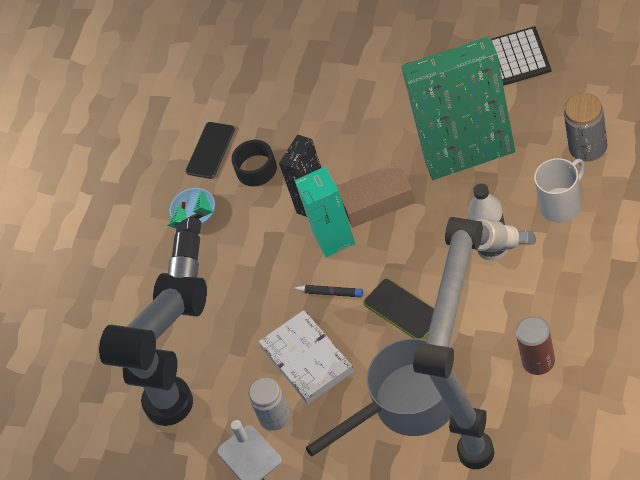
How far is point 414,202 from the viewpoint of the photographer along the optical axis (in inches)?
162.19

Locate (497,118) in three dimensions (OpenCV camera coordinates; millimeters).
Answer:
(369, -253, 4036)

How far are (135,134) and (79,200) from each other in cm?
20.4

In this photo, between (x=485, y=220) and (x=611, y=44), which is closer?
(x=485, y=220)

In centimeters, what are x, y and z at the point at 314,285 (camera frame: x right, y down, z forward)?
(-1.1, 9.5, 403.5)

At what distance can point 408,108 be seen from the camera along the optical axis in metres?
4.27

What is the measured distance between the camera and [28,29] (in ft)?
15.14

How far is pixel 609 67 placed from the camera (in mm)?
4223

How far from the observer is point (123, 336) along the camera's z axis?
3.69 m

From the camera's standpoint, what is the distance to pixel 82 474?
3908 millimetres

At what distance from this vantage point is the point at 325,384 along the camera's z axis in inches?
153.07

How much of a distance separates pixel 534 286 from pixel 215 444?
72.1 cm

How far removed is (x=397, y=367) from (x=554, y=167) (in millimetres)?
534

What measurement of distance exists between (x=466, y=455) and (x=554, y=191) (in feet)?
2.13

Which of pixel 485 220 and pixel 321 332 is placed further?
pixel 321 332

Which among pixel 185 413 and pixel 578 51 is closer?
pixel 185 413

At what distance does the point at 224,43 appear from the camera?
14.674ft
